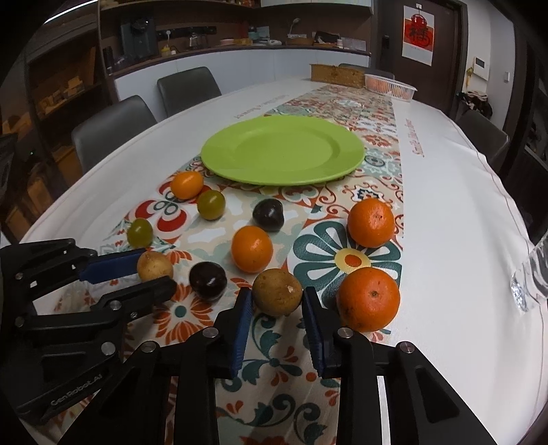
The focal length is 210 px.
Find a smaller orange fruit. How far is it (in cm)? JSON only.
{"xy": [187, 184], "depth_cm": 20.0}
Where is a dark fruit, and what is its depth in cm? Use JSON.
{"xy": [269, 211], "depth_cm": 16.9}
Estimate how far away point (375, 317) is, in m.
0.103
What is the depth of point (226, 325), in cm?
8.4
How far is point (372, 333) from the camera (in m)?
0.120
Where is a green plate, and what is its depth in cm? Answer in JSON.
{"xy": [271, 150], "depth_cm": 27.0}
